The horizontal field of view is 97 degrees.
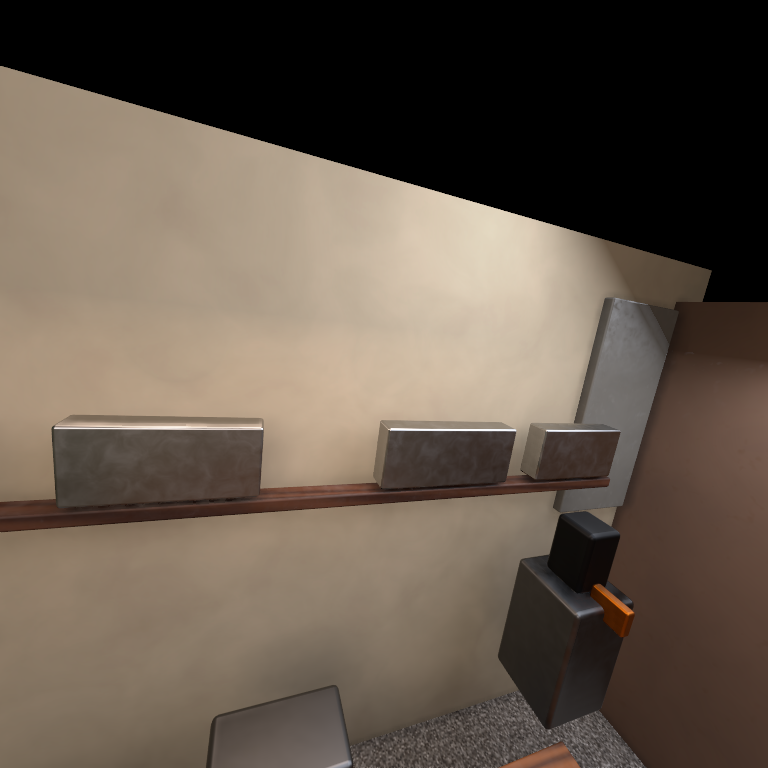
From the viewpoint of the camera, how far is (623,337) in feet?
5.602

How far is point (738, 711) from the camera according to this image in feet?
5.029

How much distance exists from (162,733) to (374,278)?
2044 mm

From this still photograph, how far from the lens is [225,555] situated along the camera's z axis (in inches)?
52.13

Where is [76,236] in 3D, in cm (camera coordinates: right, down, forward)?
(-87.1, -41.8, 96.4)

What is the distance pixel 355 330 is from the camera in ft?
4.246

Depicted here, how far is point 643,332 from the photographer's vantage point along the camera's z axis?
174.7cm

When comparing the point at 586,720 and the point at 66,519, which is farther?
the point at 586,720

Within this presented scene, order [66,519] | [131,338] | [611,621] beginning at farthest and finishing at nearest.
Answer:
[611,621] > [131,338] > [66,519]

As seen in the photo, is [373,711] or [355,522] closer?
[355,522]

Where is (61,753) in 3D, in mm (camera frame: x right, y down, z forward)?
(-1218, 1395, 1285)

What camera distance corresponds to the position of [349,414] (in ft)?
4.473

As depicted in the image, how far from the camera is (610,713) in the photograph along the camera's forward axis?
2057 mm

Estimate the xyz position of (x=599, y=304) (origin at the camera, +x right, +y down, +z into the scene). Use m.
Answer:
(1.058, -0.390, 1.671)

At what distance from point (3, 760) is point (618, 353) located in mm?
3004

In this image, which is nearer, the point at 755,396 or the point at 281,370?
the point at 281,370

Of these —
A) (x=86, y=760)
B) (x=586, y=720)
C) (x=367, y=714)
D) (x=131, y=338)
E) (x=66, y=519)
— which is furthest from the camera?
(x=586, y=720)

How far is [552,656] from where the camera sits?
126.0 centimetres

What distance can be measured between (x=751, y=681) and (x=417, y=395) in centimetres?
194.3

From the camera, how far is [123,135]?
3.114 ft

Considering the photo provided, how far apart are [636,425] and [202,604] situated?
2283 millimetres

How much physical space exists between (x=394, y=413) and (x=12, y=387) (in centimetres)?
121.5

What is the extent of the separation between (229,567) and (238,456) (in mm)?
634
